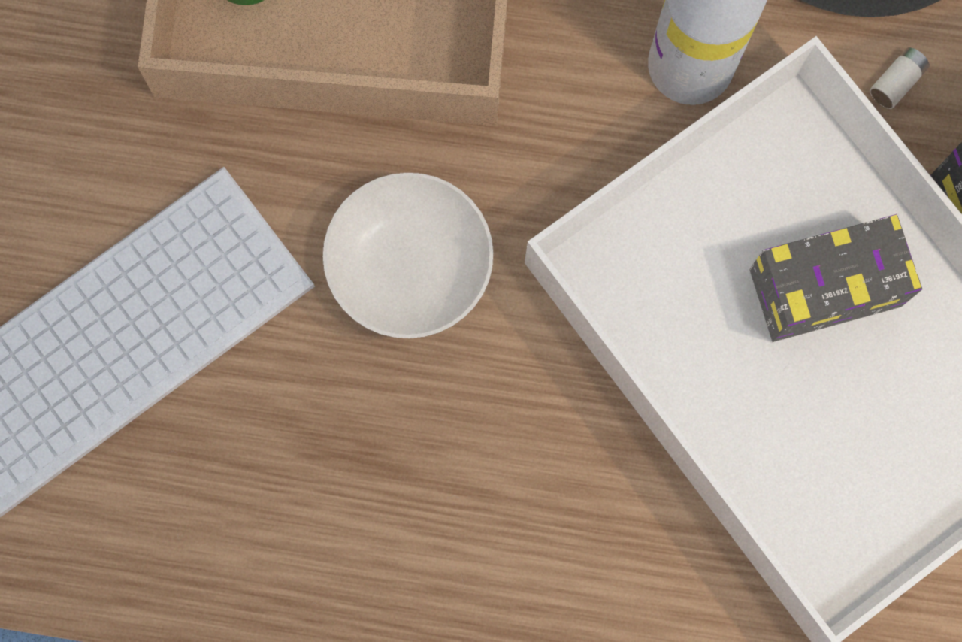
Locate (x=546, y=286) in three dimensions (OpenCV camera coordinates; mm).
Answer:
(55, -29, 1415)

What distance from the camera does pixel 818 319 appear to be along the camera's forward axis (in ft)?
4.477

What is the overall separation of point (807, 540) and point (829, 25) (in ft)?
1.489

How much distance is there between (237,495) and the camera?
55.02 inches

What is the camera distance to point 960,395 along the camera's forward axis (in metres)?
1.416

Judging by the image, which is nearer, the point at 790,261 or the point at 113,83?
the point at 790,261

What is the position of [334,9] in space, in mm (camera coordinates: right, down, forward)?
(-129, -275, 1481)

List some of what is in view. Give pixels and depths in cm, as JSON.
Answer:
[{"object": "bowl", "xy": [408, 255], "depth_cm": 143.6}, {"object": "battery", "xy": [899, 77], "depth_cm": 144.8}]

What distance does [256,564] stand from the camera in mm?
1386

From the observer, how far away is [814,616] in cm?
130.7

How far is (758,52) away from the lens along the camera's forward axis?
1.479 m

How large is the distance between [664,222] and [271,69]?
0.357m

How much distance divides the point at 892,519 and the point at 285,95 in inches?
24.50

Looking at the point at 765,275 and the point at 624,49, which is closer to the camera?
the point at 765,275

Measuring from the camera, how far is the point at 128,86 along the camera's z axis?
4.817 feet

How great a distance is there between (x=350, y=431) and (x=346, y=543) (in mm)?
93

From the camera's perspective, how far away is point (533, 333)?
4.681 feet
